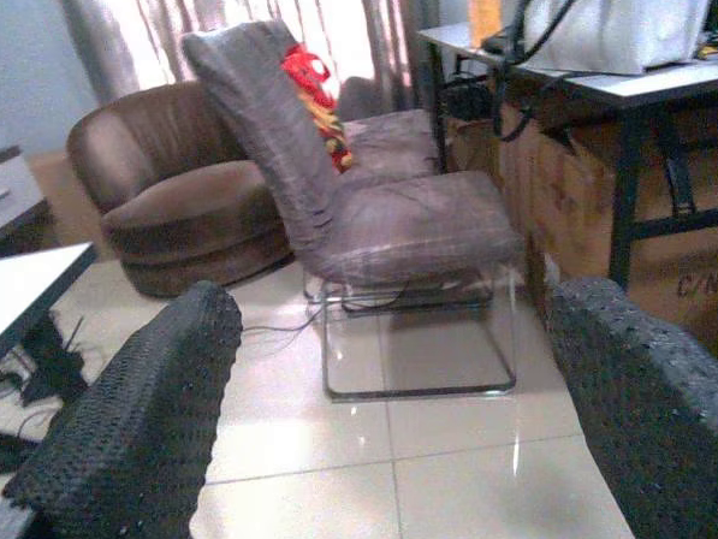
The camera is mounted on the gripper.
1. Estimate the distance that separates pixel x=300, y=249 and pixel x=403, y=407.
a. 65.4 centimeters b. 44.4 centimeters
b
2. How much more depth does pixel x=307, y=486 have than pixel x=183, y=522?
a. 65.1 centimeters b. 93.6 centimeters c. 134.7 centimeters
b
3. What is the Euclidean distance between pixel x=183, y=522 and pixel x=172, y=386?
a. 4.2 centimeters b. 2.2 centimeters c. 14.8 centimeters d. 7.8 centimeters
b
